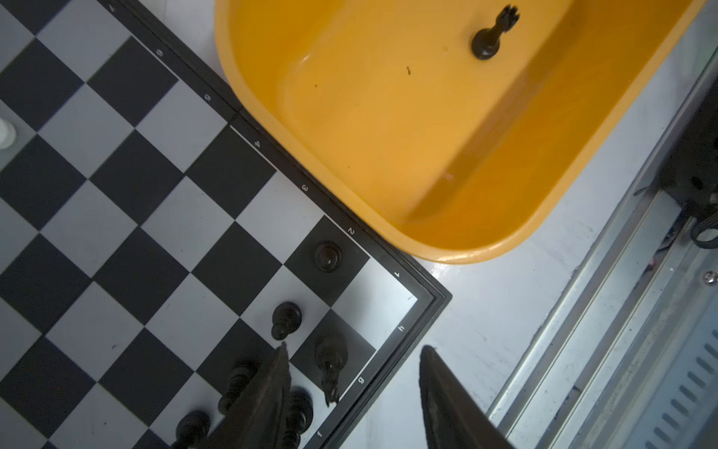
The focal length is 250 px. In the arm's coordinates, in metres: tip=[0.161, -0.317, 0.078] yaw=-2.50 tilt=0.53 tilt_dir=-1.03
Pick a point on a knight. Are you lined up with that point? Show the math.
Knight: at (330, 361)
Where the gripper would land: (348, 318)
Offset right in the picture ~ -0.010 m
Offset up in the picture ~ -0.019 m
Picture right, in the arm's axes = (cos(yaw), sin(yaw)) = (cos(-2.50), sin(-2.50)) = (-0.801, -0.598)
Picture up, in the arm's axes = (-sin(yaw), cos(yaw)) = (0.598, -0.801)
Move = offset right * picture right + offset up * picture up = -0.010 * (-0.801, -0.598) + (-0.019) * (0.598, -0.801) = (-0.003, 0.021) m
Goal = tip + move = (0.161, -0.317) + (-0.003, 0.021) = (0.158, -0.296) m
Length of the move = sqrt((-0.003)**2 + 0.021**2) = 0.021 m
Lined up (within 0.02 m)? 0.021 >= 0.02, so no
